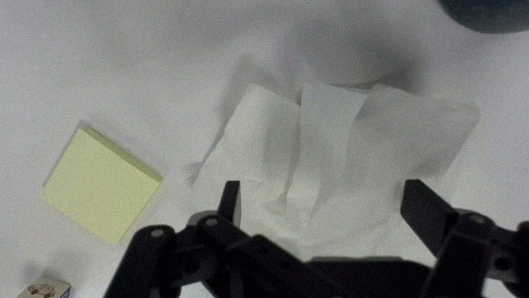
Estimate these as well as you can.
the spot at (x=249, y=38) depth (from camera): 22.9 centimetres
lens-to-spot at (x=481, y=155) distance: 24.7 centimetres
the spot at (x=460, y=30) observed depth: 22.1 centimetres
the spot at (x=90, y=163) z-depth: 25.5 centimetres
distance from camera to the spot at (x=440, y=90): 23.4 centimetres
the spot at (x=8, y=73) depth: 24.6 centimetres
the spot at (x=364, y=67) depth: 23.1 centimetres
